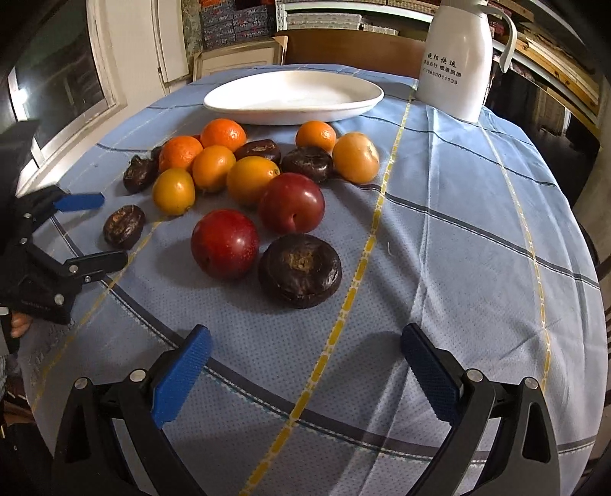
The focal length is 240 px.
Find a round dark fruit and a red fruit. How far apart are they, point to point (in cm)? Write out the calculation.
Round dark fruit: at (300, 267), depth ≈ 11.5 cm
Red fruit: at (225, 238), depth ≈ 11.4 cm
Difference in the image plane ≈ 4.0 cm
Depth difference = 11.5 - 11.4 = 0.1 cm
Total distance = sqrt(difference in the image plane^2 + depth difference^2) = sqrt(4.0^2 + 0.1^2) = 4.0 cm
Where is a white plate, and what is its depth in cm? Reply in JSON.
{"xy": [278, 97], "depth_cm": 30.9}
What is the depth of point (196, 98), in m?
0.382
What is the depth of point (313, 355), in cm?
10.9
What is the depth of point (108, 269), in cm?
12.7
